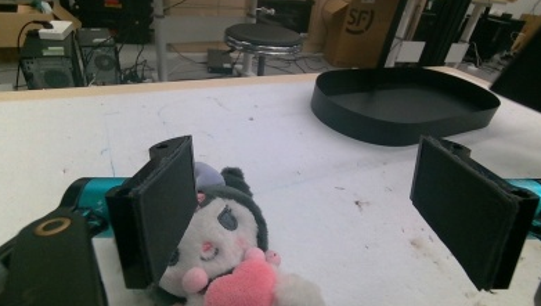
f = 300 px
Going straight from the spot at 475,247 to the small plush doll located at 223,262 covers 94 millimeters.
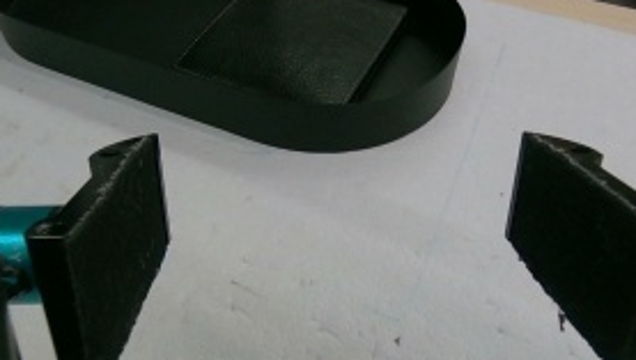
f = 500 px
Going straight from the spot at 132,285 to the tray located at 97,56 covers 196 millimeters.
